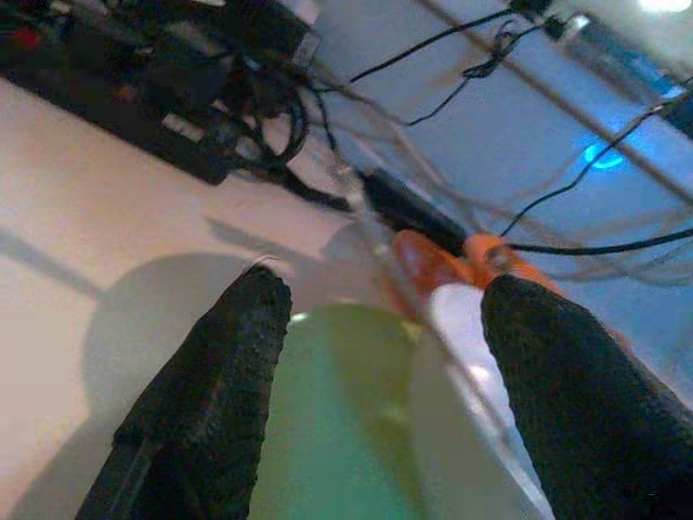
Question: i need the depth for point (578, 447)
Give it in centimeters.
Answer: 6.5 centimeters

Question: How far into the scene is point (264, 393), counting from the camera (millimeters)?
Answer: 82 millimeters

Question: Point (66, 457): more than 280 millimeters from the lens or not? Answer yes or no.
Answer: No

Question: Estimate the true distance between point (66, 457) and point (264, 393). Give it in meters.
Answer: 0.080 meters

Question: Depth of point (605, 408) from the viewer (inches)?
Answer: 2.4 inches

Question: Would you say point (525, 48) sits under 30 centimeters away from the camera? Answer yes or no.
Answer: No

